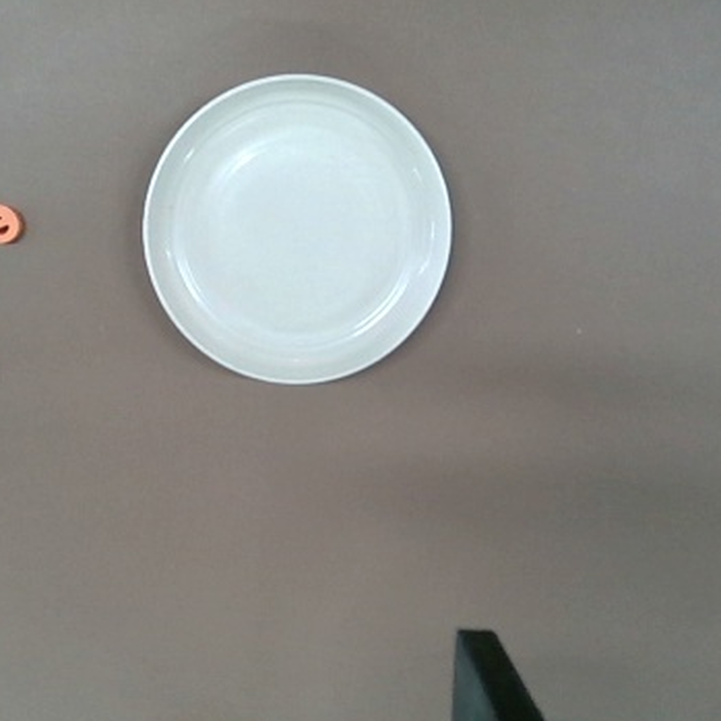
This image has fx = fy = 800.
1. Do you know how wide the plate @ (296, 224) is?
About 19.8 centimetres.
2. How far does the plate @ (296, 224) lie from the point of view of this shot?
About 53.4 centimetres.
